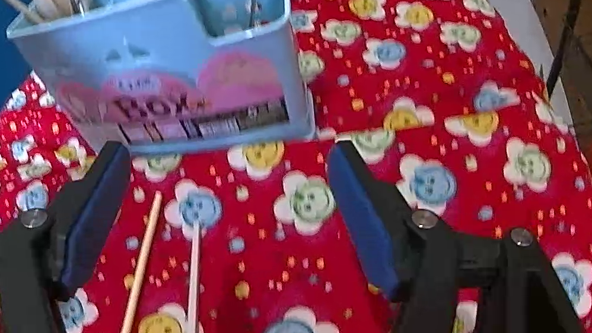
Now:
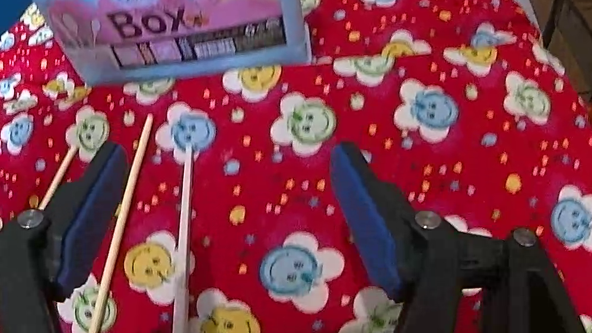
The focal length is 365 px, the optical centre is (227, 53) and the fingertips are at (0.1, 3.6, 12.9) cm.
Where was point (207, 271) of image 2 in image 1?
out of view
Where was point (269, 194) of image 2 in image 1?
[271, 271]
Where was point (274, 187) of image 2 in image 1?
[277, 265]
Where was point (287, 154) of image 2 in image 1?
[289, 232]
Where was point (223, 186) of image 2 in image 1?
[229, 263]
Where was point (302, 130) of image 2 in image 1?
[303, 209]
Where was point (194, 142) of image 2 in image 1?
[202, 219]
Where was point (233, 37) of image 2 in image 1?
[236, 117]
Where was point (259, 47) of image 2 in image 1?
[262, 125]
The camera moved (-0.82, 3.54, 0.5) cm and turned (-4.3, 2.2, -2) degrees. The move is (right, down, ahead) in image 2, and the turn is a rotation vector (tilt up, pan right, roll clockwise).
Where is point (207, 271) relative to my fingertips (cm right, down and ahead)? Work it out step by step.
In image 1: out of view, so can't triangulate
Estimated depth ≈ 15.9 cm
Right of the camera ≈ -1.0 cm
Down from the camera ≈ 10.9 cm
Offset = (right, down, depth) - fingertips = (-1.0, 10.9, 15.9) - (0.1, 3.6, 12.9) = (-1.1, 7.3, 3.0) cm
Is that point where the fingertips would close? no
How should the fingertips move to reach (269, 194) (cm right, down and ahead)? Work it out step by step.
In image 1: (271, 271)
Lens distortion: too large to triangulate
Estimated depth ≈ 18.3 cm
Right of the camera ≈ 2.2 cm
Down from the camera ≈ 7.5 cm
Offset = (right, down, depth) - fingertips = (2.2, 7.5, 18.3) - (0.1, 3.6, 12.9) = (2.1, 3.9, 5.4) cm
Is that point where the fingertips would close? no
